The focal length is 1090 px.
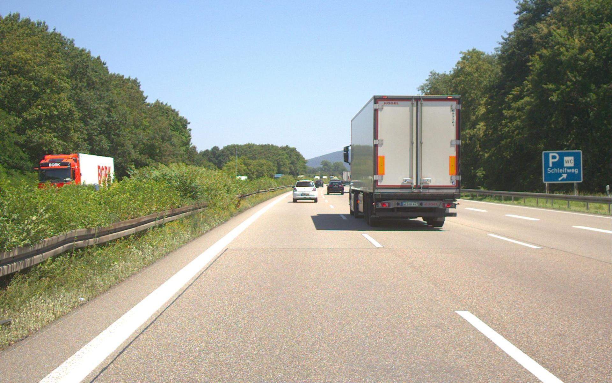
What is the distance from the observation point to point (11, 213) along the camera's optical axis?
12.8 meters

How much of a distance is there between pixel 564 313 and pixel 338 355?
4080mm

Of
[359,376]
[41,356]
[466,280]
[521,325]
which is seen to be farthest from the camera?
[466,280]

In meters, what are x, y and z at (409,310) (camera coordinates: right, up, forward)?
(1.24, -1.42, 12.75)

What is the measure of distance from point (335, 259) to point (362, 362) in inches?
437

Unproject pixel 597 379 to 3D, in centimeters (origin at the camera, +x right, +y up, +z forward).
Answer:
(226, -146, 839)

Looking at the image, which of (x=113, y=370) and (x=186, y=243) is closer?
(x=113, y=370)

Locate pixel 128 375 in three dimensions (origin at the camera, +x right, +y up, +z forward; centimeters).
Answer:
(-135, -144, 840)

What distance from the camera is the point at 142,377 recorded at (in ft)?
27.4

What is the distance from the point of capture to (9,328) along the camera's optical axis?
10.4m

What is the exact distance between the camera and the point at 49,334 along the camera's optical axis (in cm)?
1063

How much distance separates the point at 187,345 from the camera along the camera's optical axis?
32.6 ft

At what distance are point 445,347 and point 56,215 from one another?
610 cm

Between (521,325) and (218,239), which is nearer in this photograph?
(521,325)

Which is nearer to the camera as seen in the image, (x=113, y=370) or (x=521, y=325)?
(x=113, y=370)

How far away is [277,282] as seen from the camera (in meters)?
16.1

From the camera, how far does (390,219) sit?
34.2 meters

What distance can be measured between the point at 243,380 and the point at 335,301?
5309 millimetres

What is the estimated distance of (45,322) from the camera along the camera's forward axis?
11.5 meters

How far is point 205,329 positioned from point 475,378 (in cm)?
335

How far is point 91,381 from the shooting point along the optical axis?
8.28 meters

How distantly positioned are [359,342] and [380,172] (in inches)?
835

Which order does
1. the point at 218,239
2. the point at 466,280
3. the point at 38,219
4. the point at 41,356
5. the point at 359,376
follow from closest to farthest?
1. the point at 359,376
2. the point at 41,356
3. the point at 38,219
4. the point at 466,280
5. the point at 218,239
